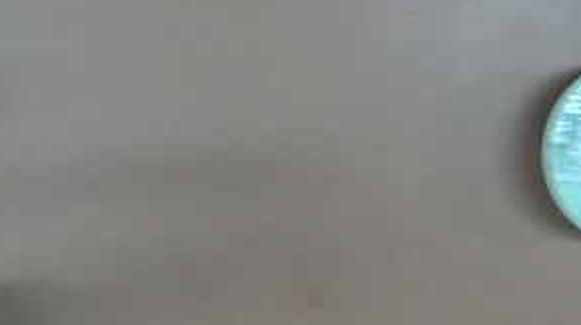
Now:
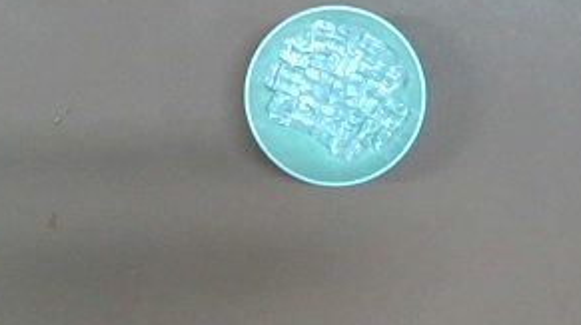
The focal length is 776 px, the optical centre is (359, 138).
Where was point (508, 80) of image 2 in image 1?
out of view
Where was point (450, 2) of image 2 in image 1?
out of view
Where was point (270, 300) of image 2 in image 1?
out of view
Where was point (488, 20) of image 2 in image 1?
out of view
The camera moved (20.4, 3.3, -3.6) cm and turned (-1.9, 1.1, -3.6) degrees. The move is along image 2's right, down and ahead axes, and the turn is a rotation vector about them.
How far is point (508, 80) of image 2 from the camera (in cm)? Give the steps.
In image 1: out of view, so can't triangulate
Depth ~ 62.3 cm
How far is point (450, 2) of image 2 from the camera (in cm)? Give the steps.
In image 1: out of view, so can't triangulate
Depth ~ 61.5 cm
